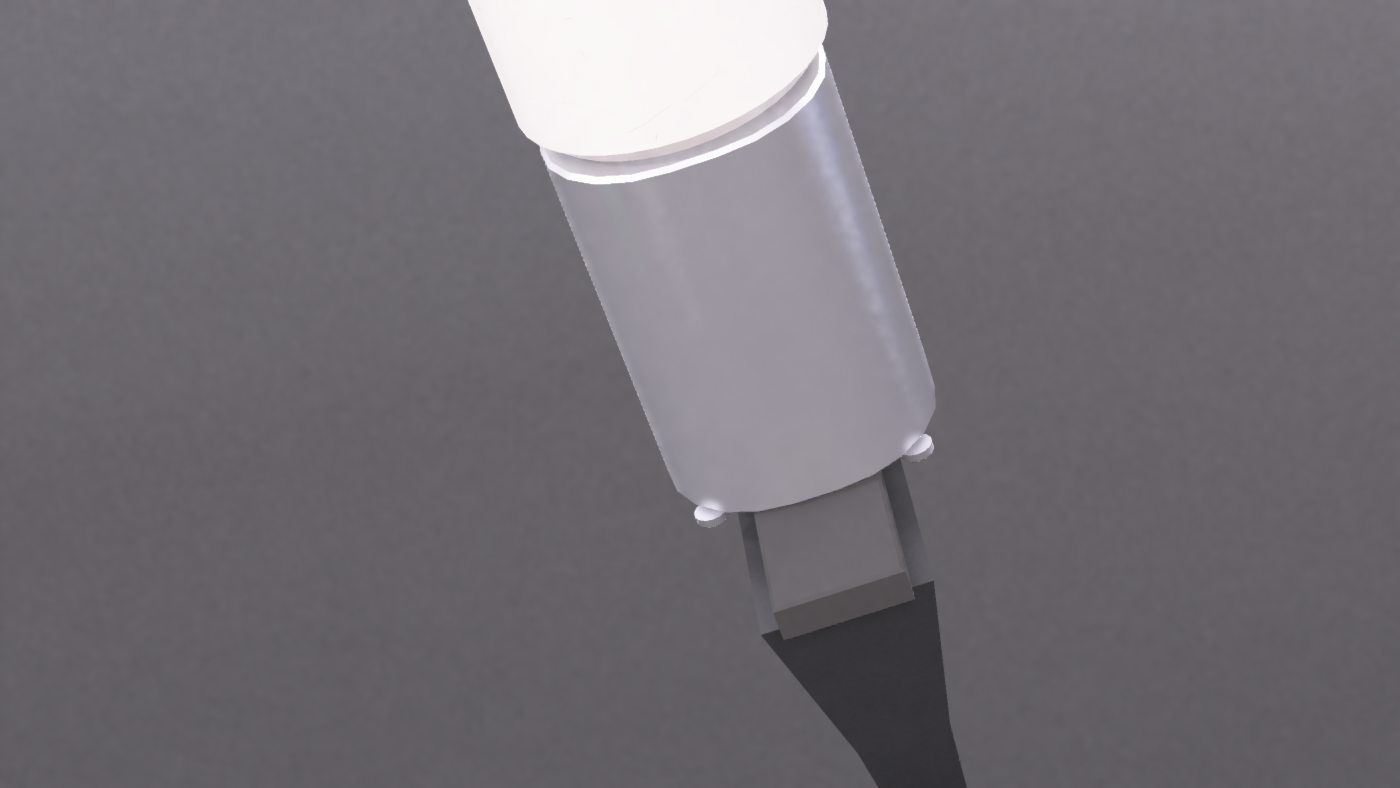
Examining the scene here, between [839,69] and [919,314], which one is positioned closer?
[919,314]

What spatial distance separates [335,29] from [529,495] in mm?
693

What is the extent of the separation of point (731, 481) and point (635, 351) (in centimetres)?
2.4

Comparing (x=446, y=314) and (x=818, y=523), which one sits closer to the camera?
(x=818, y=523)

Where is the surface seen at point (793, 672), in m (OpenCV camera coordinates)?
(0.013, 0.039, 0.423)

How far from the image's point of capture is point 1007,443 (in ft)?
3.91

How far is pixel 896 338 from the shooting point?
0.42 meters

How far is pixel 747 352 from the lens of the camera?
0.41m

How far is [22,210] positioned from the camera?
148.2cm

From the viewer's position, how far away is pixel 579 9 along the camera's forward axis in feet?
1.25

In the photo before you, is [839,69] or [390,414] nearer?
[390,414]

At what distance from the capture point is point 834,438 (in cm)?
41.9

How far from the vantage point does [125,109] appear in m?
1.64

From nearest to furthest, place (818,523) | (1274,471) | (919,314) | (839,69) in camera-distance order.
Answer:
1. (818,523)
2. (1274,471)
3. (919,314)
4. (839,69)

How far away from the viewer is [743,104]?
1.285ft

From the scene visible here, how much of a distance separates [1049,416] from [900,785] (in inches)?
30.41

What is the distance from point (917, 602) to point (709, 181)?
6.6cm

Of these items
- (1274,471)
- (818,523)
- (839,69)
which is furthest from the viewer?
(839,69)

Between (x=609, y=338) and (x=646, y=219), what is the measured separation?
909 mm

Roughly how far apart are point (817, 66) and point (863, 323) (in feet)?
0.12

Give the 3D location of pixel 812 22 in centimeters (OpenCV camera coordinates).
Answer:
(1.5, -4.9, 39.9)

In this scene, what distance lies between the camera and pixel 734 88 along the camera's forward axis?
1.280 feet

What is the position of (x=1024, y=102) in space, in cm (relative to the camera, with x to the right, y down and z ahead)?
(17.4, -15.6, 162.1)
